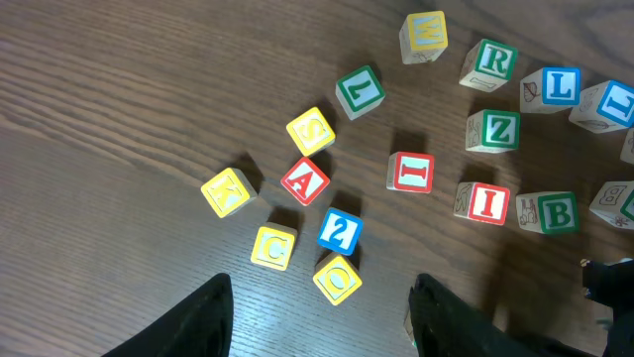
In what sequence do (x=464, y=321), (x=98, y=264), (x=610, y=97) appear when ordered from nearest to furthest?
(x=464, y=321), (x=610, y=97), (x=98, y=264)

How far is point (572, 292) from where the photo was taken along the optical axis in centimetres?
28.1

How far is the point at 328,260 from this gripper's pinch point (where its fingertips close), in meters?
0.174

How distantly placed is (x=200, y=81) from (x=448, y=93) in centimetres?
22.2

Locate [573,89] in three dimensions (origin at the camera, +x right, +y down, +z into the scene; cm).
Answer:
(20.3, -7.1, 25.5)

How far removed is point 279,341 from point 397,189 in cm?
16.9

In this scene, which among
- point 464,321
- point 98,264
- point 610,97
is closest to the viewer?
point 464,321

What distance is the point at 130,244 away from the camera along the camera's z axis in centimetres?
28.7

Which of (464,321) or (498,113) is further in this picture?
(498,113)

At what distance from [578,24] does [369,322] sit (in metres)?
0.325

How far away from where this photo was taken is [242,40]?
0.950ft

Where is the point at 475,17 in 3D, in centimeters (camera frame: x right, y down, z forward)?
(14.1, -14.5, 28.7)

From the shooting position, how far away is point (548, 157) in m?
0.284

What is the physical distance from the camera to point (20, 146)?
290mm

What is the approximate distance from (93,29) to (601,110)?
1.449ft

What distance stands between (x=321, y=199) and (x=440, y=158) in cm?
11.2

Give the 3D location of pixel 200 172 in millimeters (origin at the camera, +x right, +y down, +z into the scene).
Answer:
(-106, -6, 287)

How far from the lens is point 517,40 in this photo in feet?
0.940

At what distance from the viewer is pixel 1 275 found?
28.7 centimetres

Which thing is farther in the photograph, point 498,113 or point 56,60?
point 56,60

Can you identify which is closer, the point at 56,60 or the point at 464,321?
the point at 464,321

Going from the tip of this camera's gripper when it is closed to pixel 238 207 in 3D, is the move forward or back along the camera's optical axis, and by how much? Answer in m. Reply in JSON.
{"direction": "forward", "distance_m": 0.165}

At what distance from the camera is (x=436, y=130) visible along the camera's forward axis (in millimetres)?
286

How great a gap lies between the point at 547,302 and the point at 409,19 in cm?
27.1

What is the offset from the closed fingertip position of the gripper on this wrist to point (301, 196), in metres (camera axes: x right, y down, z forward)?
(-0.013, -0.019, 0.160)

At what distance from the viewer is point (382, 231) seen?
28.4cm

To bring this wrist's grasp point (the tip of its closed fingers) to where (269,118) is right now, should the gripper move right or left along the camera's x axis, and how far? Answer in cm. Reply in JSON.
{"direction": "left", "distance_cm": 4.3}
